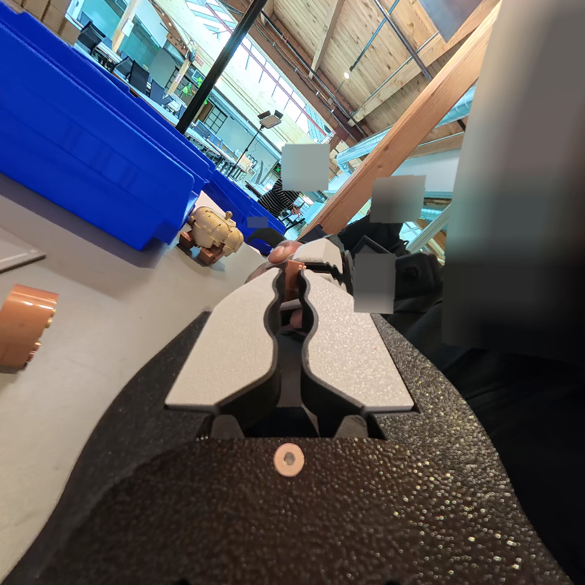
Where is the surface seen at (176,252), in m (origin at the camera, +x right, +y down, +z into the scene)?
(-0.154, -0.053, 0.327)

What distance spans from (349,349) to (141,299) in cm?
20.2

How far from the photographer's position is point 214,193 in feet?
2.794

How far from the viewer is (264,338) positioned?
0.271ft

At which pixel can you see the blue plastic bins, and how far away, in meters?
(95, 164), 0.214 meters

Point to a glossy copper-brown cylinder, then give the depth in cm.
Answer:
(23, 323), 11.1 cm

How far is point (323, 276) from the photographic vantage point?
0.167 meters

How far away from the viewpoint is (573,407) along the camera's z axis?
0.548 ft

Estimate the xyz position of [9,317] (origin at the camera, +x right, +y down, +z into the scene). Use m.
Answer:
(-0.124, 0.011, 0.108)

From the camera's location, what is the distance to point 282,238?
10.57 inches

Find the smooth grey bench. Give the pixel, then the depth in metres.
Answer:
[95,316], 0.169 metres

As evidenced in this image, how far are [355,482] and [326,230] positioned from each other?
5.840 ft

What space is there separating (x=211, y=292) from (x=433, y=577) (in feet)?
0.996

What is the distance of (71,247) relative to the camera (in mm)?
202

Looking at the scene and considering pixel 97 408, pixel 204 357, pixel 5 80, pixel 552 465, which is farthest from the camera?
pixel 5 80

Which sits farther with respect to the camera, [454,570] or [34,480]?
[34,480]

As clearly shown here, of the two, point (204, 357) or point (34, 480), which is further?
point (34, 480)

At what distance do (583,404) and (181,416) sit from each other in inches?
9.88

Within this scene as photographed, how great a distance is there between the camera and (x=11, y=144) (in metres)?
0.199

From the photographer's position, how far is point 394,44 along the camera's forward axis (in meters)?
3.290
